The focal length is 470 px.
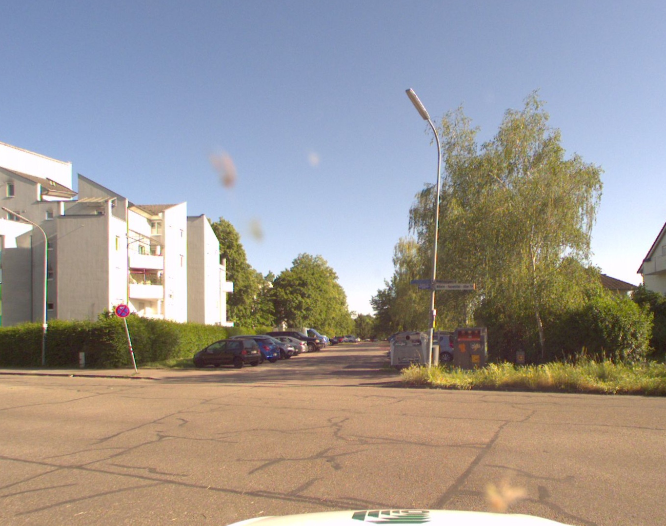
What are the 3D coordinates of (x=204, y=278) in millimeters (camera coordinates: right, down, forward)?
(-15069, 2099, 59035)

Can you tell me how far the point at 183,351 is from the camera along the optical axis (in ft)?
110

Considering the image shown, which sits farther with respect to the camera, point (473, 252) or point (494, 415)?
point (473, 252)

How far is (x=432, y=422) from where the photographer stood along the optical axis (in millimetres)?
7893

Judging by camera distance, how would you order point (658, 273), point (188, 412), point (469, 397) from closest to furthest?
point (188, 412) < point (469, 397) < point (658, 273)

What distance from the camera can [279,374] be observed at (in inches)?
794

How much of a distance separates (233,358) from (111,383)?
6157mm

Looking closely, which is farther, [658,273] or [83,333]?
[658,273]

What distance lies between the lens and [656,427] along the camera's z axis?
6.73 metres

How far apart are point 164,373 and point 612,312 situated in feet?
63.6

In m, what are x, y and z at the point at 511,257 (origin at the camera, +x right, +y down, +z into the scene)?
(6.91, -0.23, 17.75)

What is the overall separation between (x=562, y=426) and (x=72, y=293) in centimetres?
4316

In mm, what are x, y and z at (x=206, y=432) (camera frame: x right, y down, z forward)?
(-2101, 2819, 7919)

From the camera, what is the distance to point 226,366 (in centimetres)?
2530

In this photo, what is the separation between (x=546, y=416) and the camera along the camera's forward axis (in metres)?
8.13

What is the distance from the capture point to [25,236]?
151ft

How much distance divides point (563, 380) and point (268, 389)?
356 inches

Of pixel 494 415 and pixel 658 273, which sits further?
pixel 658 273

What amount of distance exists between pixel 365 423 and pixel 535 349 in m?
13.8

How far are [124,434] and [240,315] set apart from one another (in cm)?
7159

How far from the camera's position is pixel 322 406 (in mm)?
10401

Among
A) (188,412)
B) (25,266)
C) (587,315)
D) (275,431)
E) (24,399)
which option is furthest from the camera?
(25,266)

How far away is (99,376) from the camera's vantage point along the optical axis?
885 inches
